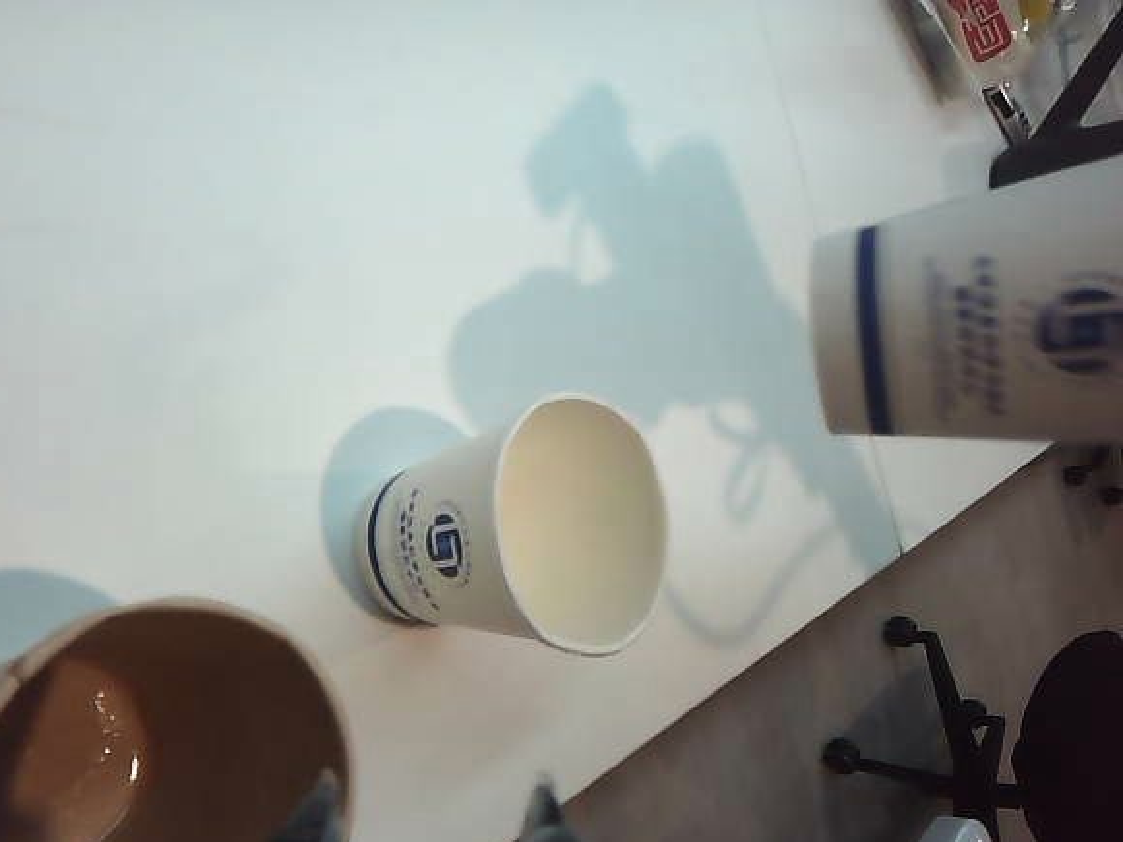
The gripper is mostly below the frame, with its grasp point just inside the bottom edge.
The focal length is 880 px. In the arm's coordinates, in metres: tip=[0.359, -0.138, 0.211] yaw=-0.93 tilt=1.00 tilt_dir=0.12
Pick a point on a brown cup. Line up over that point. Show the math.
Brown cup: pixel (117, 763)
Where the gripper would land: (54, 771)
Offset right in the picture: about 0.015 m
Offset up in the picture: about 0.003 m
Picture right, in the arm's axes = (cos(yaw), sin(yaw)) = (cos(-0.93), sin(-0.93)) = (0.598, -0.802)
Picture up, in the arm's axes = (-sin(yaw), cos(yaw)) = (0.802, 0.598)
Move = offset right * picture right + offset up * picture up = 0.015 * (0.598, -0.802) + 0.003 * (0.802, 0.598) = (0.011, -0.010) m
New position = tip + move = (0.359, -0.138) + (0.011, -0.010) = (0.370, -0.148) m
Length of the move = sqrt(0.011^2 + (-0.010)^2) = 0.015 m
Already lined up (within 0.02 m)? 0.015 < 0.02, so yes
